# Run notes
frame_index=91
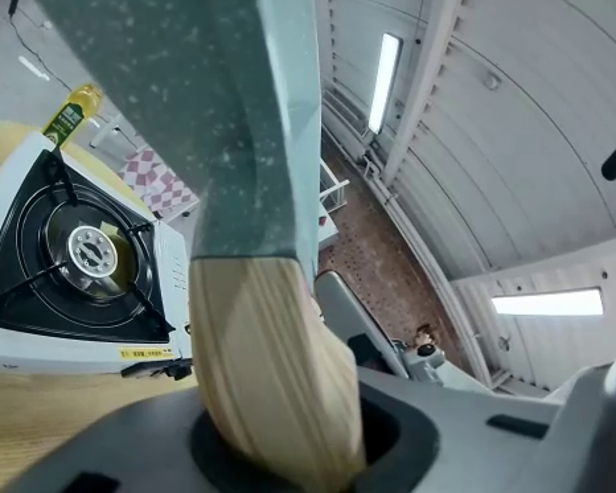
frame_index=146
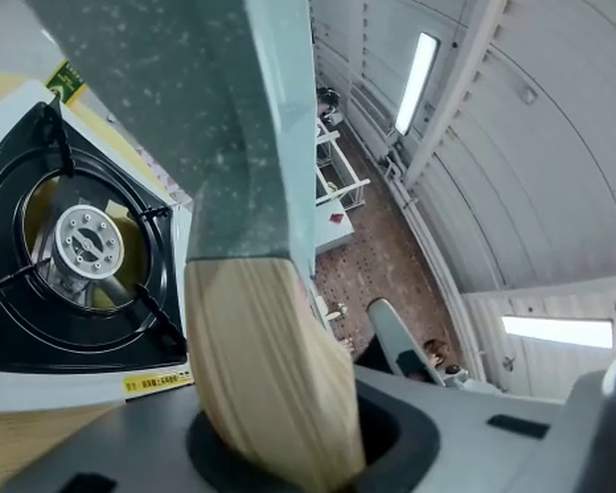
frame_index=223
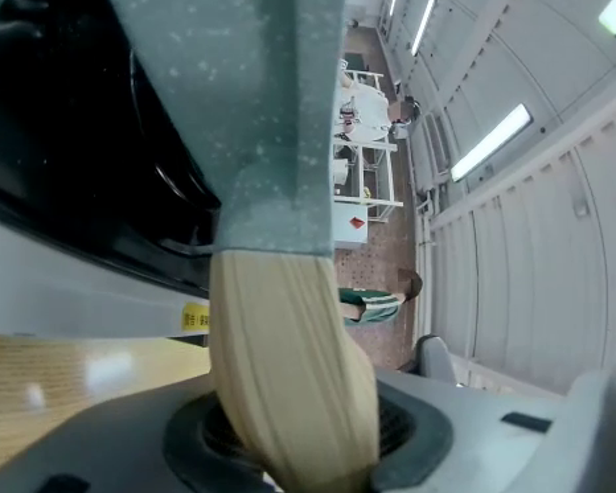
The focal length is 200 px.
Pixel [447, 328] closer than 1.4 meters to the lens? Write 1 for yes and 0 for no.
0
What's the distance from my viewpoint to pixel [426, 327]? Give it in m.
roughly 2.39 meters
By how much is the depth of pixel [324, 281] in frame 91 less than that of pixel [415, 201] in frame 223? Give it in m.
3.02 meters
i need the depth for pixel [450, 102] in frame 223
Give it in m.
roughly 2.54 meters
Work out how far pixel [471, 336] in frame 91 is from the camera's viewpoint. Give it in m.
roughly 2.16 meters
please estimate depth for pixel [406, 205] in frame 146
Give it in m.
roughly 2.88 meters
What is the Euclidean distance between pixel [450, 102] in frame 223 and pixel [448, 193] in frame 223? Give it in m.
roughly 1.60 meters
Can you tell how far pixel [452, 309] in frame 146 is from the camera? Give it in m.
roughly 2.35 meters
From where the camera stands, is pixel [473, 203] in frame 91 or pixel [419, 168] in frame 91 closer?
pixel [473, 203] in frame 91
